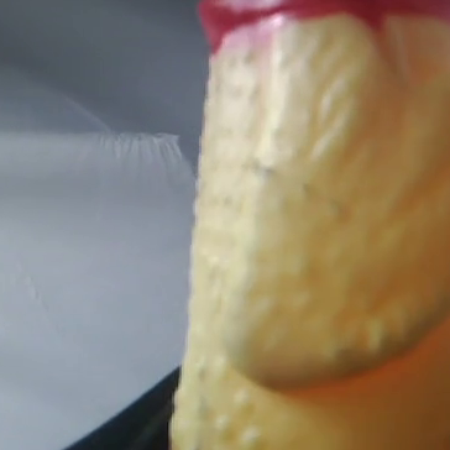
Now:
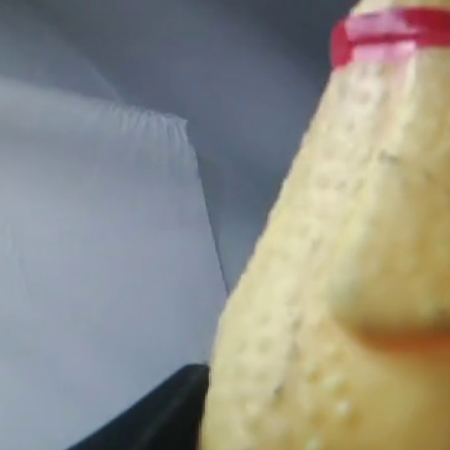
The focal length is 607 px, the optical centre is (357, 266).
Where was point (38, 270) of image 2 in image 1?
[64, 311]
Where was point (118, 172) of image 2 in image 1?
[121, 200]
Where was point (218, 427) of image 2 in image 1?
moved
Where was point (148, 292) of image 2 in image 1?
[175, 311]
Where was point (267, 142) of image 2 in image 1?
hidden
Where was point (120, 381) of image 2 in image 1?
hidden
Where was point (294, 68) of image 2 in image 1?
hidden
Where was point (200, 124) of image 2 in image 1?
[191, 136]
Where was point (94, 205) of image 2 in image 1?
[105, 238]
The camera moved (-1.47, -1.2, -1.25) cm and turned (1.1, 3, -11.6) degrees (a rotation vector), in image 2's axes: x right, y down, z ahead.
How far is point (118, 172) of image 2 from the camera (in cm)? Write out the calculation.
In image 1: (121, 200)
Lens distortion: small
Without the rotation = (121, 200) rotated by (-1.1, -3, 11.6) degrees = (102, 160)
Parallax in x = 102 − 118 = -16 px
Pixels from centre = 102 − 357 = -255 px
Depth = (focal length × move right − pixels from centre × move ahead) / parallax = (607 × (-1.47) − (-255) × (-1.25)) / (-16) = (-892.29 − 318.75) / (-16) = -1211.04 / (-16) = 75.7 cm
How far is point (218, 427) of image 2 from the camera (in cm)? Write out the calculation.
In image 1: it moved, so can't triangulate
Estimated depth ≈ 9.0 cm
